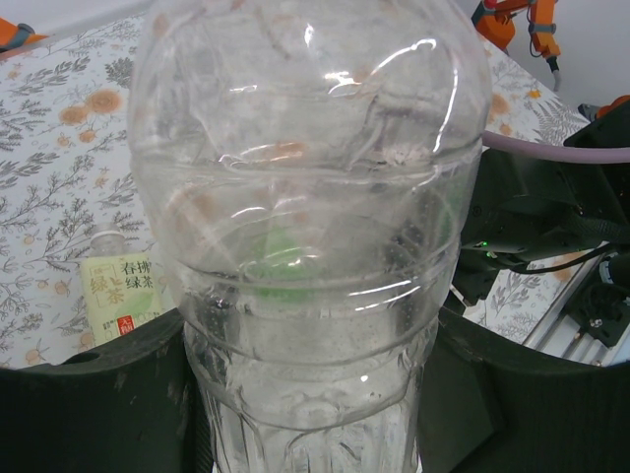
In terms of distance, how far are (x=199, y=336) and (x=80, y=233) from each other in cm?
39.1

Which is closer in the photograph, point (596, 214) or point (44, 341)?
point (596, 214)

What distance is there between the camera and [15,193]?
428 mm

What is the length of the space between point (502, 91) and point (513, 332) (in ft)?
1.360

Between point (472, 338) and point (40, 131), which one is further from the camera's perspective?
point (40, 131)

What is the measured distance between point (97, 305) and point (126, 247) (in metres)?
0.098

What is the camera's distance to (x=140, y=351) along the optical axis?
0.080 meters

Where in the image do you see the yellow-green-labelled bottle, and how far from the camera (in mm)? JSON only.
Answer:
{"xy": [118, 296], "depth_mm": 347}

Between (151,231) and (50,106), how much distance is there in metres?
0.223

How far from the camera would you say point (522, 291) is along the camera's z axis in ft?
1.597

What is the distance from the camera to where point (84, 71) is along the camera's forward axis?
516mm

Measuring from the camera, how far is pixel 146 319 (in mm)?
348

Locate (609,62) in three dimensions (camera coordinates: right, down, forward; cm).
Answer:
(50.6, -29.6, 64.8)

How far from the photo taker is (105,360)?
0.073 metres

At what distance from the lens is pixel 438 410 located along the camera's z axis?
0.304 ft

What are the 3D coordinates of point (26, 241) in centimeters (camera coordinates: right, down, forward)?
(-30.5, 0.5, 40.8)

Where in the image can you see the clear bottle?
(315, 246)

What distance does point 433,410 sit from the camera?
96 millimetres

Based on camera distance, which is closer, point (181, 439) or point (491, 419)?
point (491, 419)
